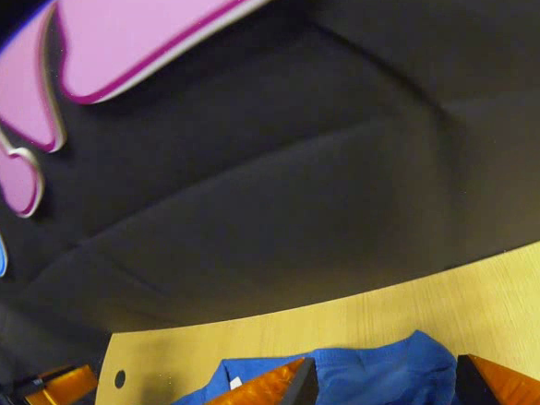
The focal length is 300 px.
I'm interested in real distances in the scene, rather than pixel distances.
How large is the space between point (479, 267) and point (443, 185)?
14.9 centimetres

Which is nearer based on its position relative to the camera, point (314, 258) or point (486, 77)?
point (486, 77)

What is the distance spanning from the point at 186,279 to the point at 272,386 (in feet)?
0.727

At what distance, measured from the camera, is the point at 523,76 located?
0.111 m

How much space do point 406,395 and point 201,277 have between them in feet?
0.795

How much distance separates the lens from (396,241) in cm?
24.0

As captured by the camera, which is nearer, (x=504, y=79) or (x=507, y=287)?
(x=504, y=79)

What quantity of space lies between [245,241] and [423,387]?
0.710 feet

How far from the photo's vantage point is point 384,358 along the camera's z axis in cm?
23.6

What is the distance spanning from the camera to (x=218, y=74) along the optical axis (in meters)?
0.144

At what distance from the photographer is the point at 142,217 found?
0.768 feet

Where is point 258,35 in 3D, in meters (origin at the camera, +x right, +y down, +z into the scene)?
(-0.013, -0.092, 0.126)

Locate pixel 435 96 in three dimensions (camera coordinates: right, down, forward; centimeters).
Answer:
(8.5, -7.1, 13.8)

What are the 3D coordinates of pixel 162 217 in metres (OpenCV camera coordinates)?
(-0.090, 0.011, 0.233)

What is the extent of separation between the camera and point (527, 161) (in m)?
0.155

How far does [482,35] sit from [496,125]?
70 mm

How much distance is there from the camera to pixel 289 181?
0.198 metres

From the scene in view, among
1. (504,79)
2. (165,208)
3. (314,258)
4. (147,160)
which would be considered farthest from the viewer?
(314,258)

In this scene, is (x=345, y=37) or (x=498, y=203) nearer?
(x=345, y=37)

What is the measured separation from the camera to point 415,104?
0.472 feet

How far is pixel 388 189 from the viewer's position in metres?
0.195

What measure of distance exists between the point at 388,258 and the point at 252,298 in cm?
17.3

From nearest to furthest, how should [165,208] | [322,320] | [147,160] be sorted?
[147,160], [165,208], [322,320]
